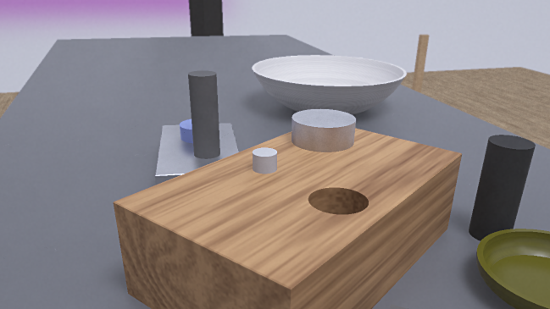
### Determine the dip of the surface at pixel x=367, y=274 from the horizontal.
~90 degrees

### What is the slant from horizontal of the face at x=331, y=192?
~90 degrees

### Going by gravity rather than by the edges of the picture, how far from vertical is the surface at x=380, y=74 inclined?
~34 degrees

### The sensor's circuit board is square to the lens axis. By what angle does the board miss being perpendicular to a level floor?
~21 degrees

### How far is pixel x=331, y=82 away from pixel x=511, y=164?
~15 in

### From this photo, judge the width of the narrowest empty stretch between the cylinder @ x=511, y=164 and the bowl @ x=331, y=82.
~8 in

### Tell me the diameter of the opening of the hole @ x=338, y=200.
~1 in

